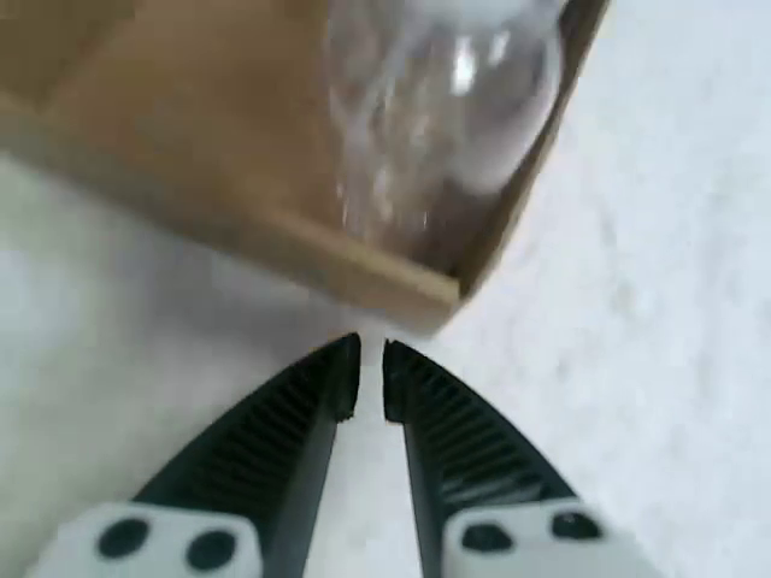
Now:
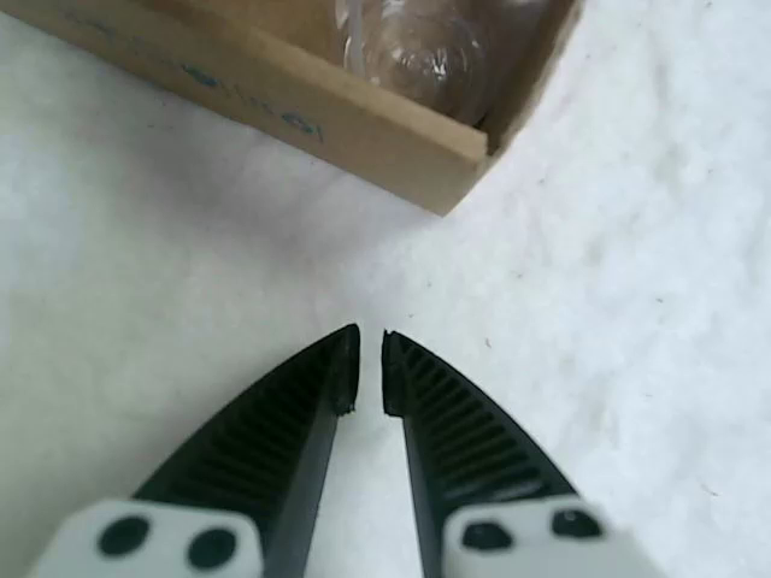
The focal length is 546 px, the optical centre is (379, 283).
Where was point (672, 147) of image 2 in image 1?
[622, 286]
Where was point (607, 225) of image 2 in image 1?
[571, 351]
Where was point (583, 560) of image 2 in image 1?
on the gripper
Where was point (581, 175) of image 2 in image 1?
[546, 308]
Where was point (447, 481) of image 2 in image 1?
on the gripper
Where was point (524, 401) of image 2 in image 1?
hidden
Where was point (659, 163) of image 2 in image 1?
[612, 299]
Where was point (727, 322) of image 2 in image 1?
[681, 439]
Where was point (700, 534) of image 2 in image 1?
out of view
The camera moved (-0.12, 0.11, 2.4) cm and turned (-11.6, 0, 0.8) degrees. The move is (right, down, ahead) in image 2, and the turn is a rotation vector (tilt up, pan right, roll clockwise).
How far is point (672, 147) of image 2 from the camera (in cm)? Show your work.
In image 1: (622, 286)
Lens distortion: small
With the camera's turn undone = (622, 286) rotated by (11.6, 0, -0.8) degrees = (626, 171)
Shift in x = 626 - 672 = -46 px
Pixels from centre = 626 - 379 = 247 px
Depth = (focal length * move right - pixels from centre * move ahead) / shift = (546 * (-0.12) - 247 * 2.4) / (-46) = (-65.52 - 592.8) / (-46) = -658.32 / (-46) = 14.3 cm
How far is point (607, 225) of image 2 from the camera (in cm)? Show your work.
In image 1: (571, 351)
Lens distortion: small
With the camera's turn undone = (571, 351) rotated by (11.6, 0, -0.8) degrees = (570, 237)
Shift in x = 570 - 607 = -37 px
Pixels from centre = 570 - 379 = 191 px
Depth = (focal length * move right - pixels from centre * move ahead) / shift = (546 * (-0.12) - 191 * 2.4) / (-37) = (-65.52 - 458.4) / (-37) = -523.92 / (-37) = 14.2 cm
